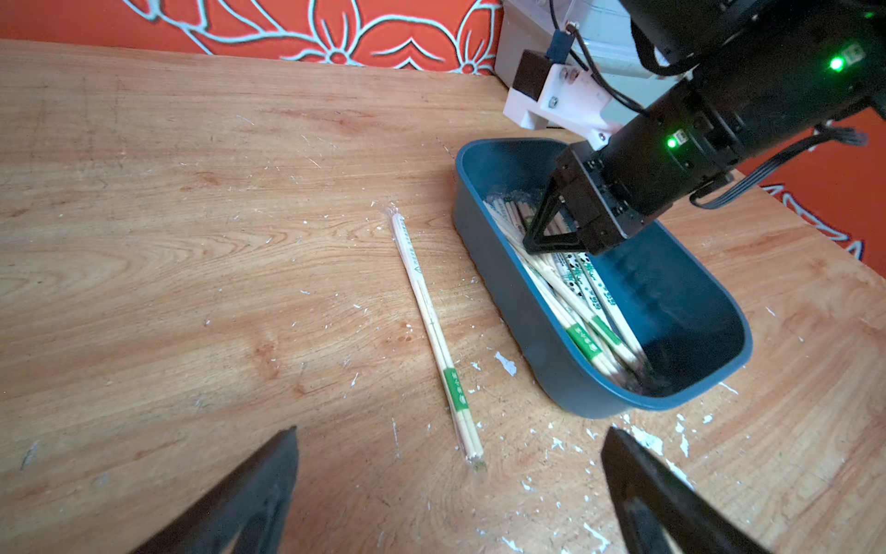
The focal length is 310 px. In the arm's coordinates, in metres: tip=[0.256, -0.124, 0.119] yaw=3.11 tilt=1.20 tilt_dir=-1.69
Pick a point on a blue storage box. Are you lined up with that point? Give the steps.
Blue storage box: pixel (684, 316)
Going straight down, the gripper lands at: (406, 497)
Gap right in the image ~ 0.224 m
Gap up in the image ~ 0.121 m
Image right, in the arm's axes = (cos(yaw), sin(yaw)) = (cos(3.11), sin(3.11)) = (-1.000, 0.032)
Image up, in the arm's axes = (-sin(yaw), cos(yaw)) = (-0.032, -1.000)
Move = gap right * image right + gap up * image up = 0.224 * (-1.000, 0.032) + 0.121 * (-0.032, -1.000) = (-0.228, -0.114) m
Target = tip + move = (0.256, -0.124) + (-0.228, -0.114) = (0.028, -0.238) m
Distance to move = sqrt((-0.228)**2 + (-0.114)**2) = 0.255 m
Lined up (within 0.02 m)? 0.255 >= 0.02, so no
